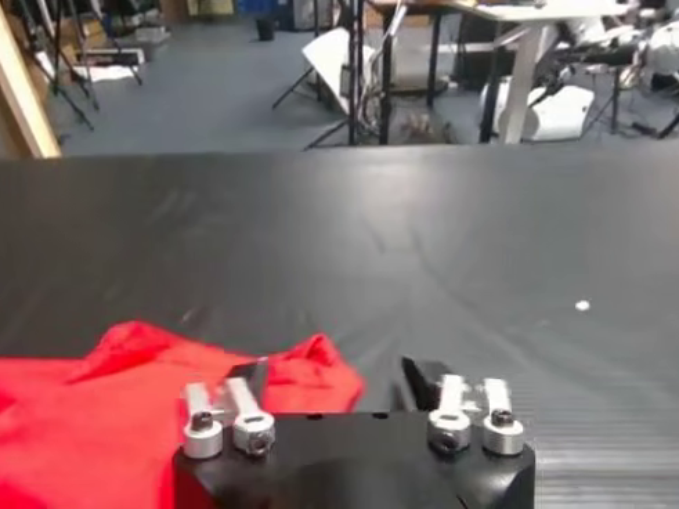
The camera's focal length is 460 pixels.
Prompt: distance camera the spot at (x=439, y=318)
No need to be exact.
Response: Approximately 0.3m

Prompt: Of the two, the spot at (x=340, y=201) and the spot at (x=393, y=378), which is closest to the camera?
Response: The spot at (x=393, y=378)

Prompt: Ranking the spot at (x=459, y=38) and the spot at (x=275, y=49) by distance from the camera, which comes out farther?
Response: The spot at (x=275, y=49)

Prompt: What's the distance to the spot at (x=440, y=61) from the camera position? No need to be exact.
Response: Approximately 3.6m

